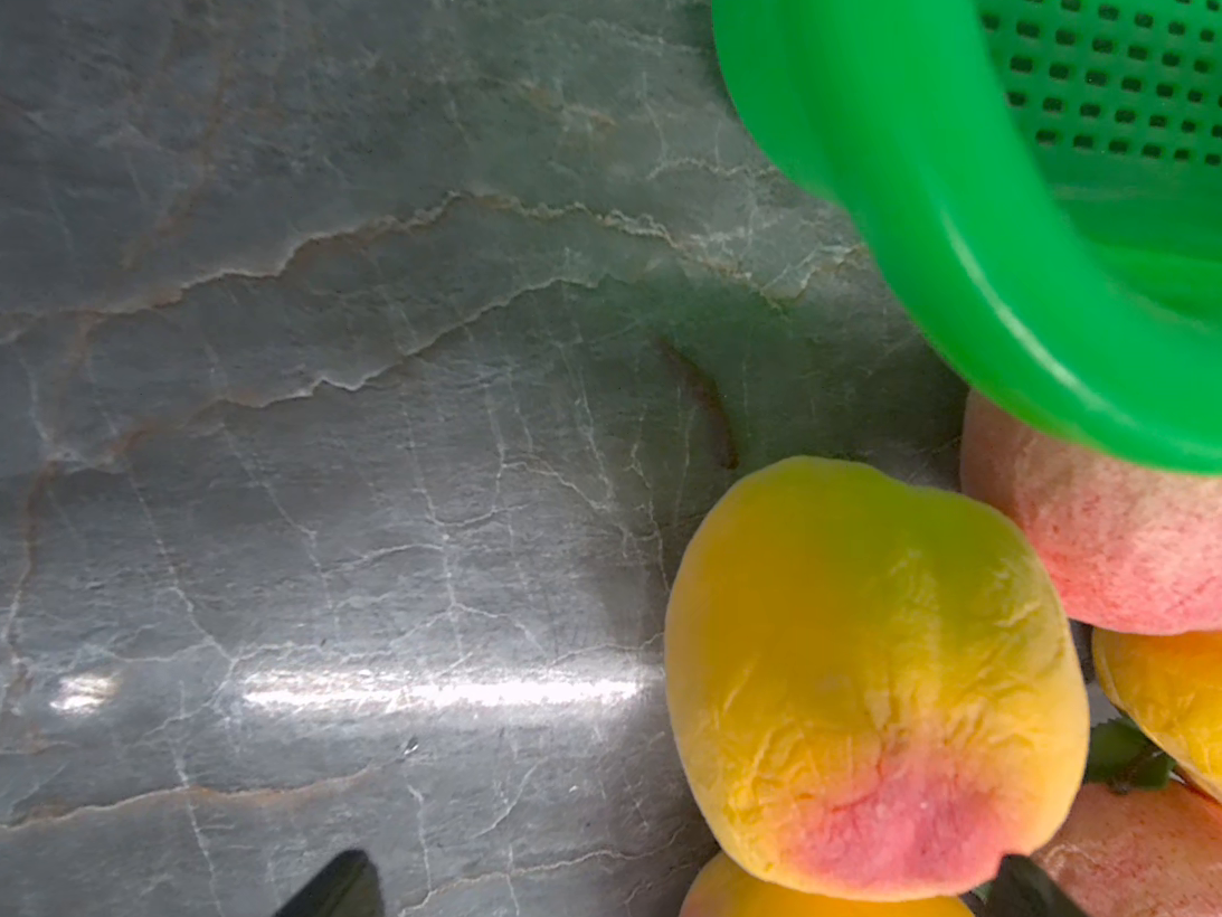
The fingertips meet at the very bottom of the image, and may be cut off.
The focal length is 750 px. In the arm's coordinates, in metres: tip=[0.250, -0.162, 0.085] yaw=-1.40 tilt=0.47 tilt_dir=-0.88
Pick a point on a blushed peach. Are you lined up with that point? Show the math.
Blushed peach: pixel (872, 680)
Where the gripper would land: (527, 641)
Offset right in the picture ≈ 0.038 m
Offset up in the picture ≈ 0.016 m, after correcting for the viewing angle (in raw pixels, the point is below the landing spot)
Picture right, in the arm's axes = (cos(yaw), sin(yaw)) = (cos(-1.40), sin(-1.40)) = (0.170, -0.985)
Picture up, in the arm's axes = (-sin(yaw), cos(yaw)) = (0.985, 0.170)
Move = offset right × picture right + offset up × picture up = 0.038 × (0.170, -0.985) + 0.016 × (0.985, 0.170) = (0.022, -0.035) m
New position = tip + move = (0.250, -0.162) + (0.022, -0.035) = (0.272, -0.197) m
Length of the move = √(0.022² + (-0.035)²) = 0.041 m
Lined up (within 0.02 m)? 0.041 ≥ 0.02, so no
